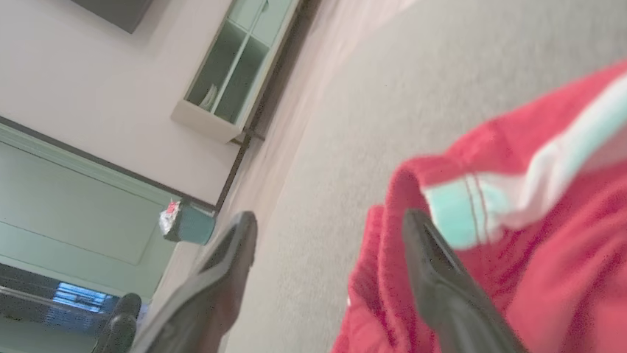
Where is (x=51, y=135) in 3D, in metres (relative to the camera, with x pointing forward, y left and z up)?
(1.968, 1.406, 0.221)

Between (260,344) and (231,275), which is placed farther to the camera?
(260,344)

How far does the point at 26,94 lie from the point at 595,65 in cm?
240.9

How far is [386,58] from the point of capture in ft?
1.260

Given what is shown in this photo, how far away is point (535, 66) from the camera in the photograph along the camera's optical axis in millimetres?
185

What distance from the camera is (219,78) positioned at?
227.7cm

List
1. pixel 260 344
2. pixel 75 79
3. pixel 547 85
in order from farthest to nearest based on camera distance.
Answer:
pixel 75 79 → pixel 260 344 → pixel 547 85

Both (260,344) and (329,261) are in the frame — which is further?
(260,344)

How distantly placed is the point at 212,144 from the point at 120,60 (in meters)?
0.682

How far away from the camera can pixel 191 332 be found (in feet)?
0.228

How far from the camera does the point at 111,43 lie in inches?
81.61

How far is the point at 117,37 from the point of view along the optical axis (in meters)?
2.088

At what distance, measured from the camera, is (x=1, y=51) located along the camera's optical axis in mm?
1859

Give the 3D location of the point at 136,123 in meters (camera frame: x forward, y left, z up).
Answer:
(2.134, 1.022, 0.305)

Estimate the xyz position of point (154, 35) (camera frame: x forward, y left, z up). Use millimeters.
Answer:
(2168, 929, 826)

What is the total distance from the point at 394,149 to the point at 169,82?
219.0cm

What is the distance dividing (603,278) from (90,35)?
2.470m

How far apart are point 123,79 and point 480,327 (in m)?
2.388

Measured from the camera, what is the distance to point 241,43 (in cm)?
233.6

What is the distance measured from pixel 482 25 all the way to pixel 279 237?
0.303 metres

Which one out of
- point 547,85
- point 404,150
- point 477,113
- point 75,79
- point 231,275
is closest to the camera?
point 231,275

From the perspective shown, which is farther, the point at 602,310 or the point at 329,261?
the point at 329,261

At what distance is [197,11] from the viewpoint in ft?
7.606
